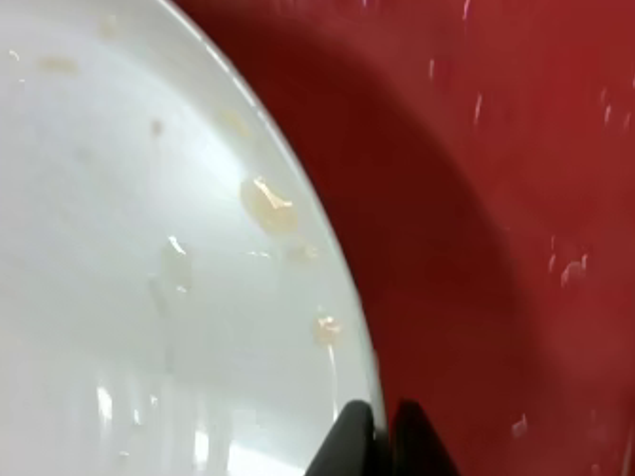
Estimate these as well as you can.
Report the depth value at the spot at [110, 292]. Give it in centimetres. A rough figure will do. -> 12 centimetres.
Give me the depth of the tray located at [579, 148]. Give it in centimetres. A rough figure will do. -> 11 centimetres.
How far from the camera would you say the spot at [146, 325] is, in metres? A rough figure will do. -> 0.12 metres.
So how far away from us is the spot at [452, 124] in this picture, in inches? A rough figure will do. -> 4 inches.
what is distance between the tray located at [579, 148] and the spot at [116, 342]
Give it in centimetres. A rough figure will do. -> 10 centimetres.
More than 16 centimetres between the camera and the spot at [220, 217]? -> No.
